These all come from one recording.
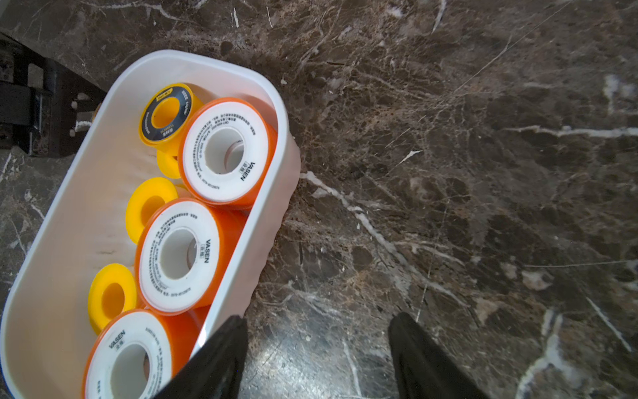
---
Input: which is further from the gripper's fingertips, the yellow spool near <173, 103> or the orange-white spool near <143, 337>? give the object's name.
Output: yellow spool
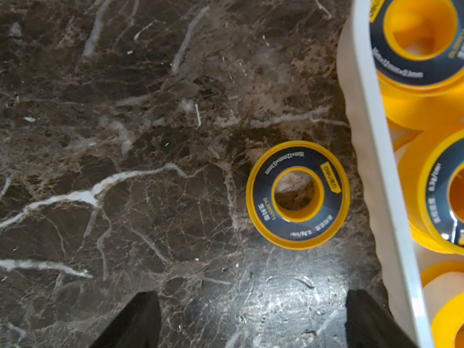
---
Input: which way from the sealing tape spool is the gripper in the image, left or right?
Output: left
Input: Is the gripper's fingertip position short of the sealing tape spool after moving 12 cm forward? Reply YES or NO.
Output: NO
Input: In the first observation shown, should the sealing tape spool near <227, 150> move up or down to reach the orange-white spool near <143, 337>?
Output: down
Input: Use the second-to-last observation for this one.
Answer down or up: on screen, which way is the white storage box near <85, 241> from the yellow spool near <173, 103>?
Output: down
